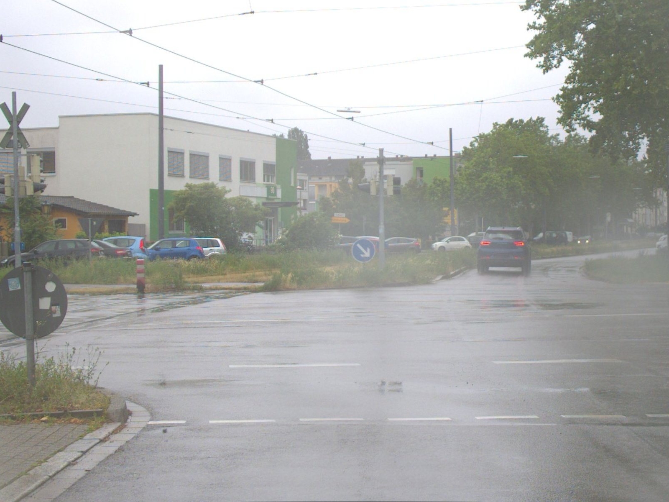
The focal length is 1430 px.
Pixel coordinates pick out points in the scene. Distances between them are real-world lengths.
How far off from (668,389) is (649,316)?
924 centimetres

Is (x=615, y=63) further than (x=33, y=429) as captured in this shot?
Yes

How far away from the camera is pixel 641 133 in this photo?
2235 inches

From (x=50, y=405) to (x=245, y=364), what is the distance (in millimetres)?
4765

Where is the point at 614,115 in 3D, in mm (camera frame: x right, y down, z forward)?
(11929, -5723, 60793)

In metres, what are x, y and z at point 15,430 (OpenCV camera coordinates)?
(-2.34, 1.31, 10.55)

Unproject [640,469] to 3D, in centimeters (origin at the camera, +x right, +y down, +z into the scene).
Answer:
(193, 137, 902)

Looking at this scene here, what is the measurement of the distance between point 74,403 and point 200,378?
11.4 ft

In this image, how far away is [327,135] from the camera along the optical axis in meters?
36.0

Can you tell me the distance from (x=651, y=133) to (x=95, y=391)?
4841 centimetres

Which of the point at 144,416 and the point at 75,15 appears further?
the point at 144,416

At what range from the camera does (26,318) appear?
459 inches

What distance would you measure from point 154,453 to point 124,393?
279 cm

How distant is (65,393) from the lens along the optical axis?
11.2 m

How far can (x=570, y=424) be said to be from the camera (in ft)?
35.7

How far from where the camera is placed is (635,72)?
49516 millimetres

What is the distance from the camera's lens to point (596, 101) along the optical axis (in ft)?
185

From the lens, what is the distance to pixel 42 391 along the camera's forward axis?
1145 cm

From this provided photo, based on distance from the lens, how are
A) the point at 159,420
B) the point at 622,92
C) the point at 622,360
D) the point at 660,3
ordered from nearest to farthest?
the point at 159,420
the point at 622,360
the point at 660,3
the point at 622,92

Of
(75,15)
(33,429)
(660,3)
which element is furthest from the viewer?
(660,3)

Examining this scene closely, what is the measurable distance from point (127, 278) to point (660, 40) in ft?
66.8

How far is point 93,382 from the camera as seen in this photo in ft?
40.0
